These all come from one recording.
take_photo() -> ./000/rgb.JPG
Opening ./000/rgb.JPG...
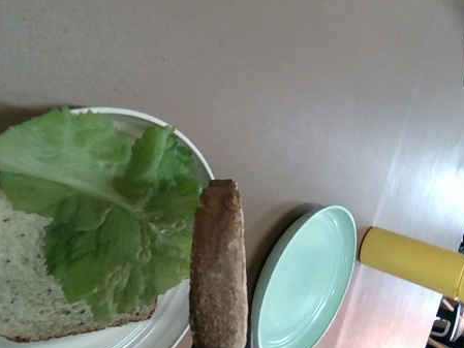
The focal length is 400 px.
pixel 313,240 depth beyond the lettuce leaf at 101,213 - 28.1 cm
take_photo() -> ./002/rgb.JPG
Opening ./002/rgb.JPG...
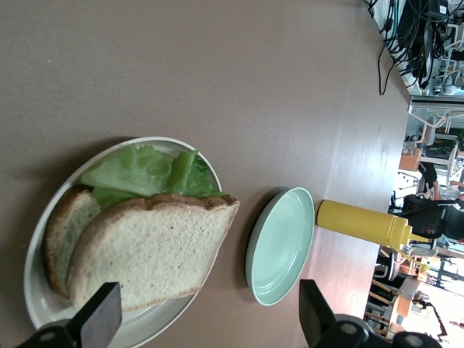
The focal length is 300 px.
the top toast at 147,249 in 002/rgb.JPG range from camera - 23.9 cm
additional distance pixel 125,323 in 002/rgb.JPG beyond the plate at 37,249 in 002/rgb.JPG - 7.8 cm
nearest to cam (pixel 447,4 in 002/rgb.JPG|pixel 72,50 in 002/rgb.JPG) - pixel 72,50 in 002/rgb.JPG
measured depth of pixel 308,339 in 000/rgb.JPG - 51.8 cm
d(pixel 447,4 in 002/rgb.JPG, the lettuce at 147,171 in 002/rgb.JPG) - 128.5 cm
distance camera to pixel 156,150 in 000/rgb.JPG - 20.9 cm
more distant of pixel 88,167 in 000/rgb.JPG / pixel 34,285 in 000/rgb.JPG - pixel 34,285 in 000/rgb.JPG
